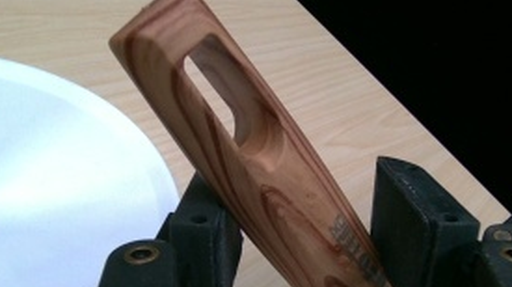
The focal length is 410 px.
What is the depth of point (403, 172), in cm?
10.0
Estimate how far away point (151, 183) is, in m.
0.228
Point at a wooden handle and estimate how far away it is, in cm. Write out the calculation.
Pixel: (259, 168)
Edges: (229, 208), (312, 148)
Size in pixels = √((312 − 229)² + (208 − 148)²) = 102 px
Actual size ≈ 2.3 cm
Depth = focal length × actual size ÷ size in pixels = 410 × 2.3 ÷ 102 = 9.2 cm
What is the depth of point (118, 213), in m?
0.209
